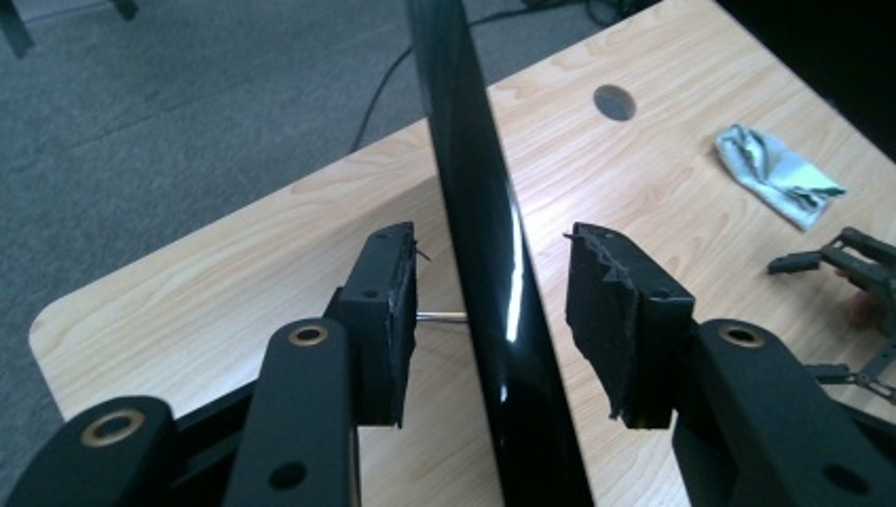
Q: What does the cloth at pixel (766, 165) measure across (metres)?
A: About 0.054 m.
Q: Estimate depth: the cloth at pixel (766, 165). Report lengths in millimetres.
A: About 464 mm.
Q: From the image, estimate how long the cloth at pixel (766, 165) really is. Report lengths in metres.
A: About 0.121 m.
